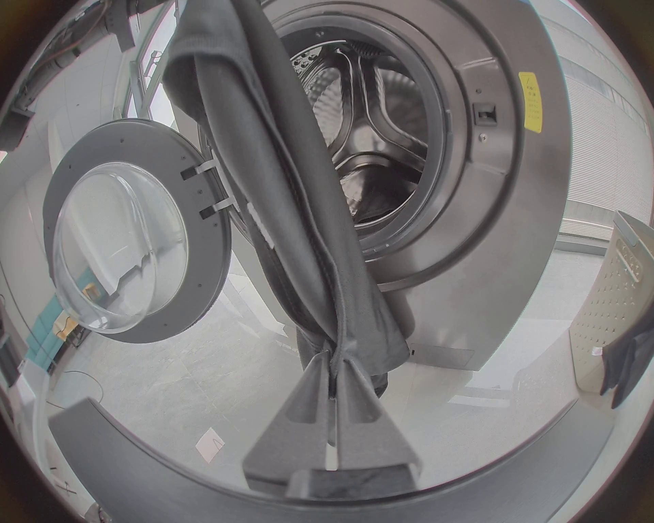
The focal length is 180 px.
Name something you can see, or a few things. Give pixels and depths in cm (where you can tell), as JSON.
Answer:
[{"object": "steel drum", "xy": [367, 137], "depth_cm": 37.3}, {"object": "garment", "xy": [307, 224]}, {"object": "round glass door", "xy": [129, 232]}]

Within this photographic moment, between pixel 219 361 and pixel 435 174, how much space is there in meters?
0.713

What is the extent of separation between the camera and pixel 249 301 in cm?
71.5

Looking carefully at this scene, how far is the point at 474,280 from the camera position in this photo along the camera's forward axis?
0.590 ft

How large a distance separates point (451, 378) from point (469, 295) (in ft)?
0.835

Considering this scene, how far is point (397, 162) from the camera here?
38.9cm

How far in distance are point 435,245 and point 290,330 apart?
49.0 centimetres

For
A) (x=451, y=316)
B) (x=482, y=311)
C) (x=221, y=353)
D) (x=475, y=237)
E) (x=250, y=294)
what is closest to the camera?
(x=475, y=237)

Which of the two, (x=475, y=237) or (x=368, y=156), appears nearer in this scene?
(x=475, y=237)

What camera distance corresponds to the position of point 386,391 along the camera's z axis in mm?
327

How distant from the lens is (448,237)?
0.176m

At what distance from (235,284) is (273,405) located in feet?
2.145

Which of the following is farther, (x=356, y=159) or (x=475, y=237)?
(x=356, y=159)

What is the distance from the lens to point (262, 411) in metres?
0.338

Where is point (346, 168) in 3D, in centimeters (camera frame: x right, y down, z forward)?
(5.2, -25.8, 45.9)

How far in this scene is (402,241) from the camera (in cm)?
20.7

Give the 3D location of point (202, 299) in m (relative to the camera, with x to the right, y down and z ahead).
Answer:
(-0.258, 0.080, 0.314)

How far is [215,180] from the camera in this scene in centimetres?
27.1
